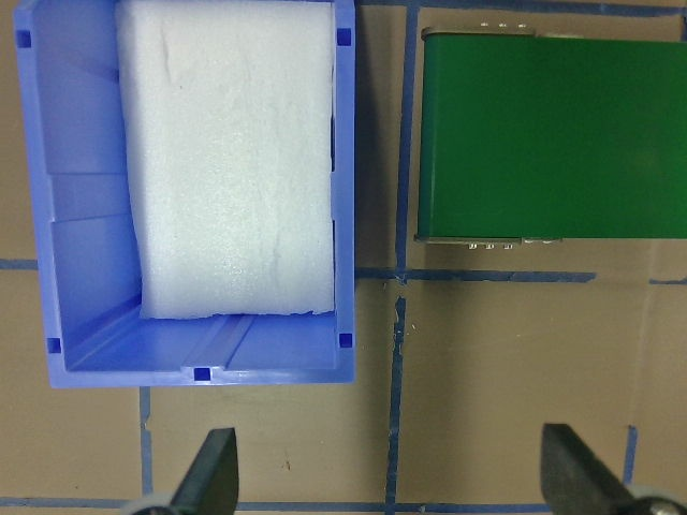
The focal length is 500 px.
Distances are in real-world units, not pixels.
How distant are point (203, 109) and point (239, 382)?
0.220 m

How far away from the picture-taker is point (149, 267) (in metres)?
0.418

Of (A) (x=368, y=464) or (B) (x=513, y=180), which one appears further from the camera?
(A) (x=368, y=464)

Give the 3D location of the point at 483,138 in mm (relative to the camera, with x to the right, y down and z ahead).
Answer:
(103, -90, 373)

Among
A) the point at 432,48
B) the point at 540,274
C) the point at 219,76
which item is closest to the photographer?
the point at 432,48

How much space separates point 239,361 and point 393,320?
17.2 centimetres

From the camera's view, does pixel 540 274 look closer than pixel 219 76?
No

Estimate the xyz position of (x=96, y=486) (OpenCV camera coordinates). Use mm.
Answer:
(-245, 222, 485)

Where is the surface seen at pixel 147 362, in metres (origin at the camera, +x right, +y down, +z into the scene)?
(-0.137, 0.071, 0.343)

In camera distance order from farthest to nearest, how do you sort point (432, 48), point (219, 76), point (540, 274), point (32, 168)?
point (540, 274)
point (219, 76)
point (432, 48)
point (32, 168)

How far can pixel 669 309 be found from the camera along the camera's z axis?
476mm

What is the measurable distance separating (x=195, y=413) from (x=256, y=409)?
0.057m

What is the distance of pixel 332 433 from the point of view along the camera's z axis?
483 millimetres

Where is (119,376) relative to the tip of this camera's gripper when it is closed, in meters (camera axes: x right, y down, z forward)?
(-0.161, 0.019, 0.167)

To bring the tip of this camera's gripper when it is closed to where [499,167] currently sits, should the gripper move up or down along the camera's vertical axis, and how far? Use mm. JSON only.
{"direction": "up", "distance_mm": 127}

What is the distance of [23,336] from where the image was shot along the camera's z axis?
460mm

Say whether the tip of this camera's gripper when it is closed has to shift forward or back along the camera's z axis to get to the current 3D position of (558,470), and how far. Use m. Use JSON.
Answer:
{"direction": "back", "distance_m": 0.027}

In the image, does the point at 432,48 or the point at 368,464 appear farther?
the point at 368,464

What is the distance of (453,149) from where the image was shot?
0.374m

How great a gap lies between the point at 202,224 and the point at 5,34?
0.234 m

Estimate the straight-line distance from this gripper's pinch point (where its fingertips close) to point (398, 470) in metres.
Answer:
0.366

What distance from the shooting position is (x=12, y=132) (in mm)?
432

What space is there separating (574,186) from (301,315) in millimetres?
245

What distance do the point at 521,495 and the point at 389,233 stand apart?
298 mm

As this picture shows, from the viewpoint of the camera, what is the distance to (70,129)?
332 millimetres

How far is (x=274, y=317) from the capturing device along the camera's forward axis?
17.00 inches

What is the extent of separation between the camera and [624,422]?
492mm
